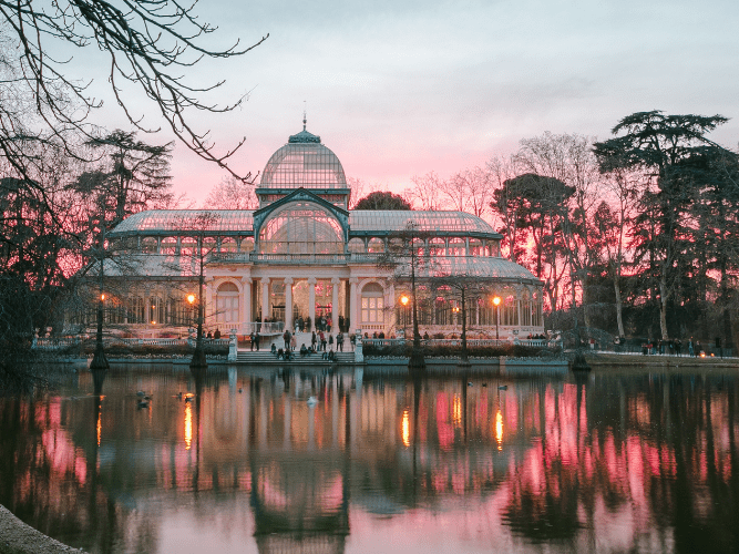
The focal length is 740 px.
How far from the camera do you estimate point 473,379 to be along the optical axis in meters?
29.3

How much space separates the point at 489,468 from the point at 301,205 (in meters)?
37.6

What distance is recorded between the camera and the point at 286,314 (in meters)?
47.4

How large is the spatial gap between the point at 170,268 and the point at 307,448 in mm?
30968

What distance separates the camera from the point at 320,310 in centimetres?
5083

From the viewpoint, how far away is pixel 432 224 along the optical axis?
53.3 metres

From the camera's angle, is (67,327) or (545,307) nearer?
(67,327)

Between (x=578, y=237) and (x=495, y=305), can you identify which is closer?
(x=495, y=305)

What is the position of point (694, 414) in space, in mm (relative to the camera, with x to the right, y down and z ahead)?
(8208, 3499, 19330)

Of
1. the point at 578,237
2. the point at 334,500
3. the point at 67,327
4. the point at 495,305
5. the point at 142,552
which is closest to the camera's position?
the point at 142,552

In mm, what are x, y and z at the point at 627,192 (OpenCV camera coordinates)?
(17227, -5677, 50739)

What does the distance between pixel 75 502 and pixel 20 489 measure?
1134mm

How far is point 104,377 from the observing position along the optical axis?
28.2 m

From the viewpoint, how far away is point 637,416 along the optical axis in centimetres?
1880

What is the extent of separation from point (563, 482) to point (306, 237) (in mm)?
39070

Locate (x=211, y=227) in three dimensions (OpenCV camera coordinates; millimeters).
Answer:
(-11143, -3467, 51348)

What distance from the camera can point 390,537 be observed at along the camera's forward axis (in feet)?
26.7

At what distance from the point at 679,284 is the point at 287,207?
85.9 ft

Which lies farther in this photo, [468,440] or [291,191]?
[291,191]

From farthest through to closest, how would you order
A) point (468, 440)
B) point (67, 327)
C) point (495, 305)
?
point (495, 305) > point (67, 327) > point (468, 440)

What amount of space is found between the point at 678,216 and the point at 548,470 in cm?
4446

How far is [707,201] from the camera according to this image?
50767mm

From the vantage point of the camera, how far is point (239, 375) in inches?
1211
